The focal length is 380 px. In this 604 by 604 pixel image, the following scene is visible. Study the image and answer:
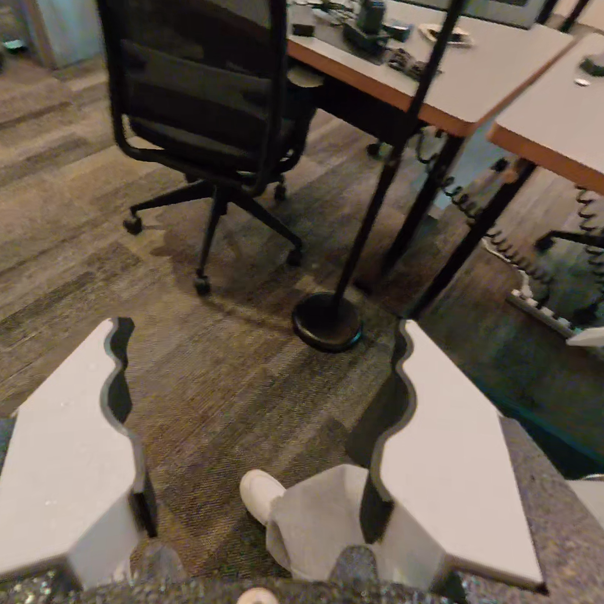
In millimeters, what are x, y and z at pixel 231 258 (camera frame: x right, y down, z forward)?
(-278, -154, 1447)

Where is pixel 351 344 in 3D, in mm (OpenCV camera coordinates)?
(158, 151, 1279)

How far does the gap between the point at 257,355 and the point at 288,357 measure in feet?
0.341

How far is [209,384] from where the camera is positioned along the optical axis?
1.100 meters

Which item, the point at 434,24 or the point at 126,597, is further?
the point at 434,24

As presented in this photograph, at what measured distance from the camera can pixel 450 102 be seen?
94.1 cm

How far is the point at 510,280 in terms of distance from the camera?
5.455ft

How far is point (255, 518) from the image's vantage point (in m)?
0.884

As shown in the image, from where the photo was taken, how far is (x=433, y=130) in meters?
2.321

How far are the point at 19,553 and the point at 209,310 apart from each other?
1.257m

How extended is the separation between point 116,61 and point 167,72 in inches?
5.41

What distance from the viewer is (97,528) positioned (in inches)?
2.18

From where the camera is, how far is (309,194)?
1787 millimetres

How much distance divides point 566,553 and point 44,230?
166.9 cm

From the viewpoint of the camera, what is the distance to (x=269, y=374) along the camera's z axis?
1163 millimetres

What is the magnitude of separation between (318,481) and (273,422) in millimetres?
557

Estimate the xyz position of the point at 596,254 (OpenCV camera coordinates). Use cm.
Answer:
(94.4, -13.5, 137.7)

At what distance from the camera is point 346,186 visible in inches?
73.76

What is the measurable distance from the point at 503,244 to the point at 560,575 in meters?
1.551
